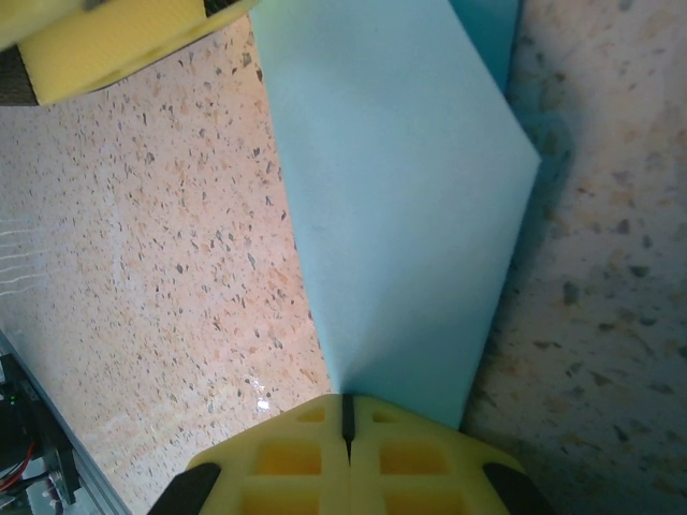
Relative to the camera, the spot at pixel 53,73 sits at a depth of 78 millimeters.
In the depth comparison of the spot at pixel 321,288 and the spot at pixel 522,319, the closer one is the spot at pixel 522,319.
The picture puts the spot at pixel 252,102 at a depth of 95 millimeters.
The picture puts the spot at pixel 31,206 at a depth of 254 millimeters.
